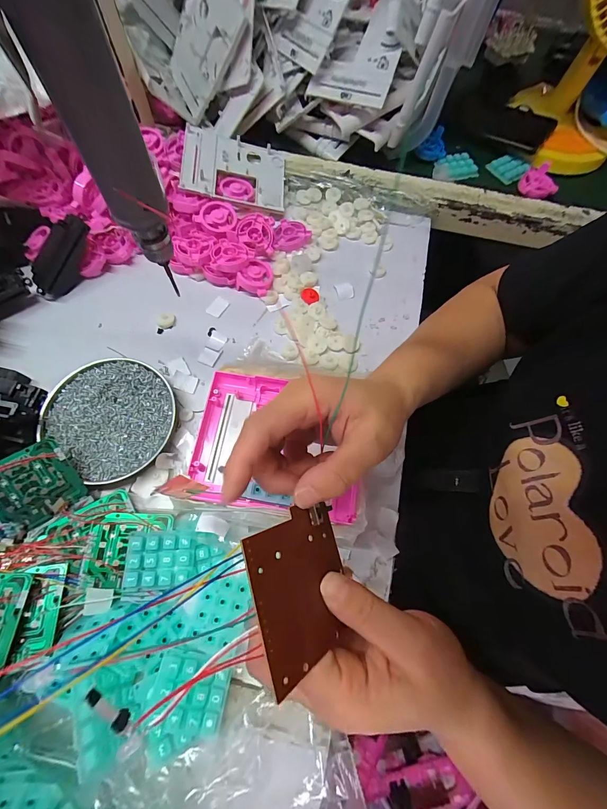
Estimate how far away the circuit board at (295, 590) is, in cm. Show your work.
Endpoints: (251, 535), (288, 695)
True size ≈ 8.7 cm
Apparent size = √((288 − 251)² + (695 − 535)²) = 164 px
Focal length ≈ 320 px
Depth = focal length × true size ÷ apparent size = 320 × 8.7 ÷ 164 = 17.0 cm
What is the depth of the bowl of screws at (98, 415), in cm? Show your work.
Endpoints: (157, 370), (71, 464)
True size ≈ 13.8 cm
Apparent size = √((157 − 71)² + (464 − 370)²) = 127 px
Depth = focal length × true size ÷ apparent size = 320 × 13.8 ÷ 127 = 34.8 cm
